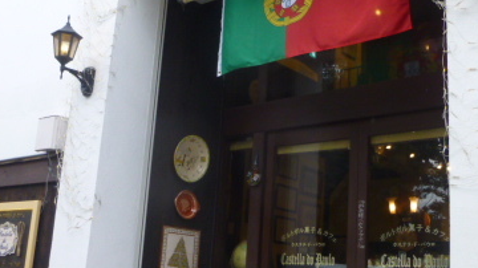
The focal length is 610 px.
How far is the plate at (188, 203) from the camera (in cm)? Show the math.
Edges: (187, 189), (187, 220)
Real span ≈ 25.1 cm
Apparent span = 220 - 189 = 31 px
Depth = focal length * real span / apparent span = 610 * 25.1 / 31 = 493.9 cm
